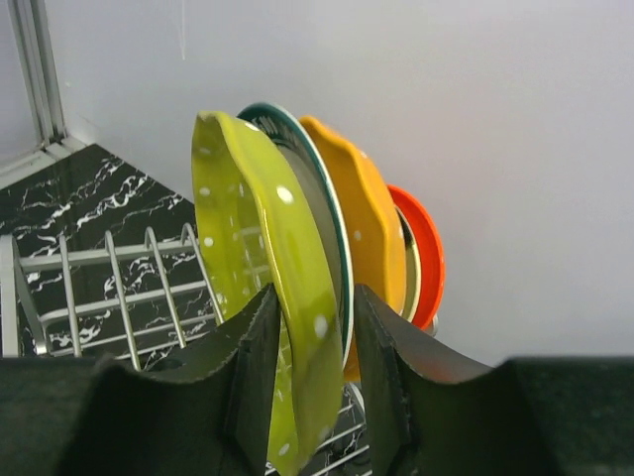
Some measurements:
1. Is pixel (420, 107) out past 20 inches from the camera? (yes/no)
no
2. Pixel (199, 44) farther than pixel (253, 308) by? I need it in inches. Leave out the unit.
13.6
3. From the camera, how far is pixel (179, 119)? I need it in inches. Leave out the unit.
21.4
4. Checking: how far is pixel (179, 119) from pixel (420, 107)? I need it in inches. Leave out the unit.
13.2
